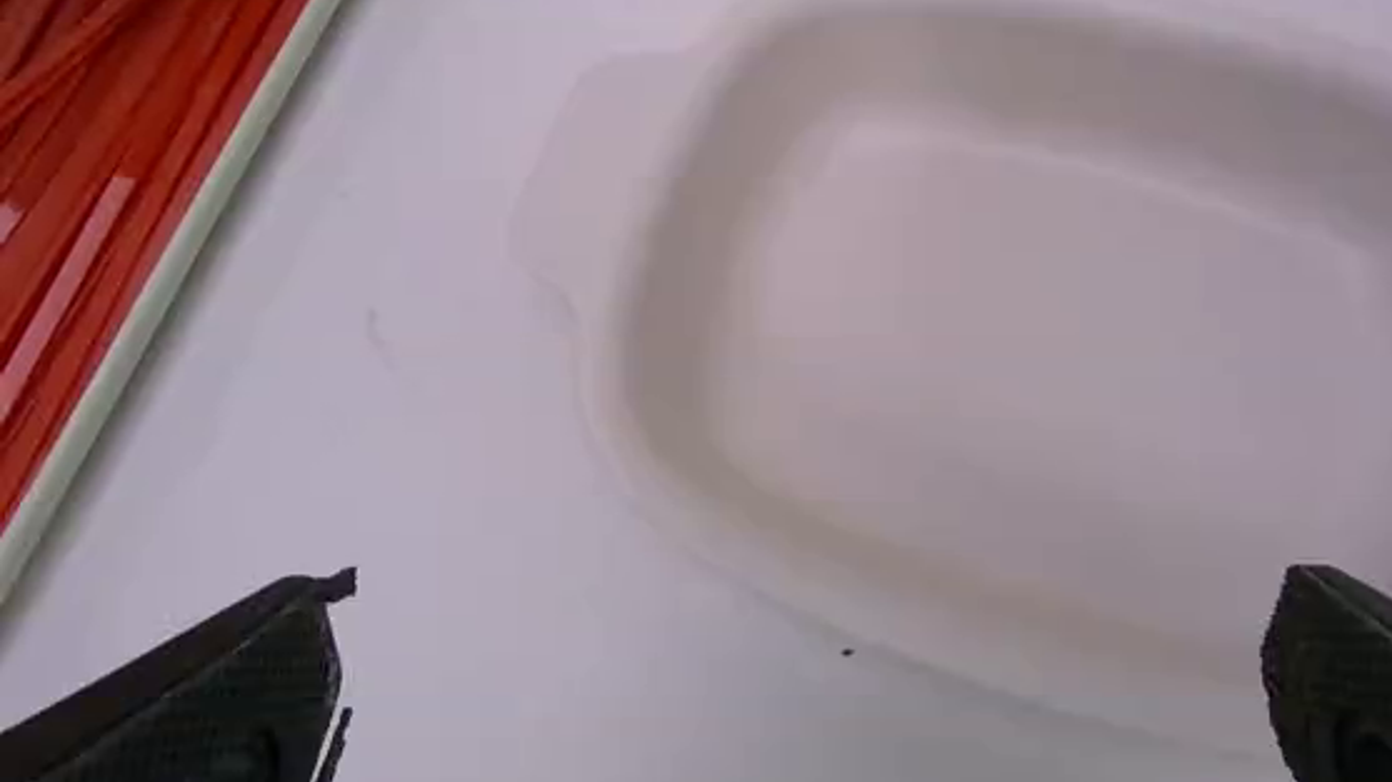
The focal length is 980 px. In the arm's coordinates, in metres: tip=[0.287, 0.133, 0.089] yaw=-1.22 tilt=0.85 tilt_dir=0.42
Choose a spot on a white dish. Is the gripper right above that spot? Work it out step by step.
White dish: at (1013, 321)
Going straight down, the gripper lands at: (855, 651)
Offset right in the image ≈ 0.038 m
Offset up in the image ≈ 0.075 m
Image right, in the arm's axes = (cos(yaw), sin(yaw)) = (cos(-1.22), sin(-1.22)) = (0.344, -0.939)
Image up, in the arm's axes = (-sin(yaw), cos(yaw)) = (0.939, 0.344)
Move = offset right × image right + offset up × image up = 0.038 × (0.344, -0.939) + 0.075 × (0.939, 0.344) = (0.083, -0.010) m
Target = tip + move = (0.287, 0.133) + (0.083, -0.010) = (0.370, 0.123) m
Length of the move = √(0.083² + (-0.010)²) = 0.084 m
Lined up (within 0.02 m)? 0.084 ≥ 0.02, so no
